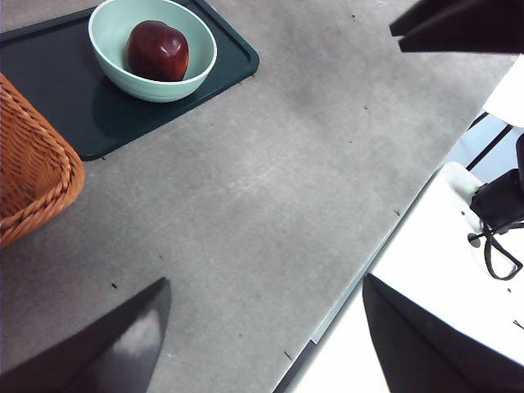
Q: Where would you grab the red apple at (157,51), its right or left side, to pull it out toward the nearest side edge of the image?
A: left
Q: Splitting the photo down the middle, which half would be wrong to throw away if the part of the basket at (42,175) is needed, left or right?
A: left
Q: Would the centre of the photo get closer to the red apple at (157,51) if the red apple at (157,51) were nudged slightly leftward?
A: no
